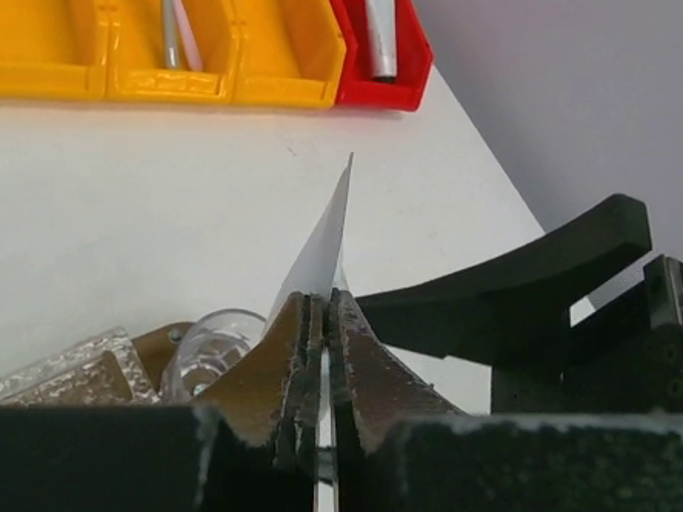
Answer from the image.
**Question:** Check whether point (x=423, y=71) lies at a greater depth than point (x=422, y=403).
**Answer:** Yep

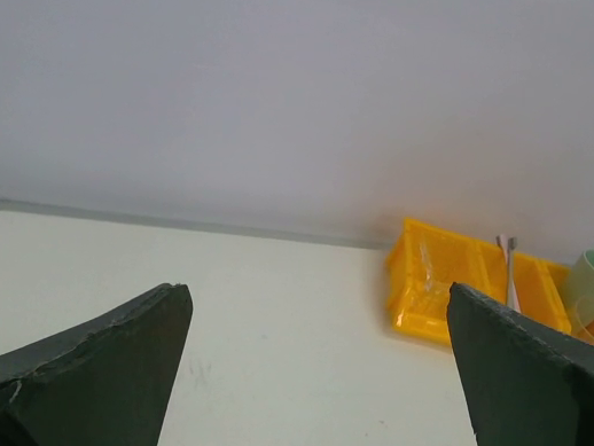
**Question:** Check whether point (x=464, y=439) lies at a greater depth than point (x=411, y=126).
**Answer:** Nope

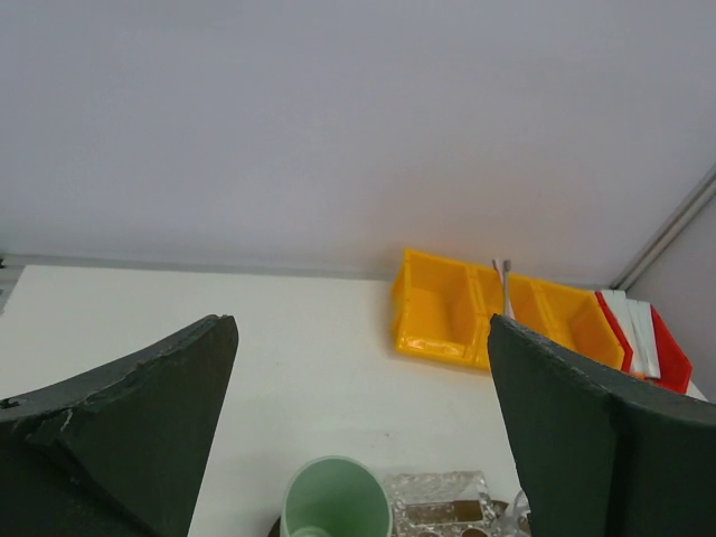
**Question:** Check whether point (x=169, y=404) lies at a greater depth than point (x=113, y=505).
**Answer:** Yep

